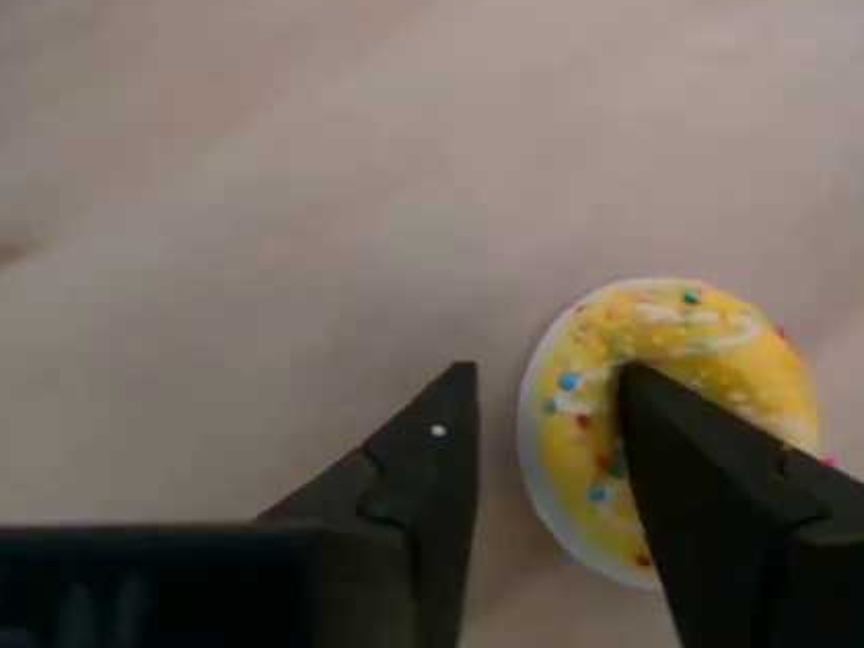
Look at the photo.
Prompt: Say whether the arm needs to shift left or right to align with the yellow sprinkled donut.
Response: Right

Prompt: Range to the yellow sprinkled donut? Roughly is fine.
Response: Around 105 millimetres

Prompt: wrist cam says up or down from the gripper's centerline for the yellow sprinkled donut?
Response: Up

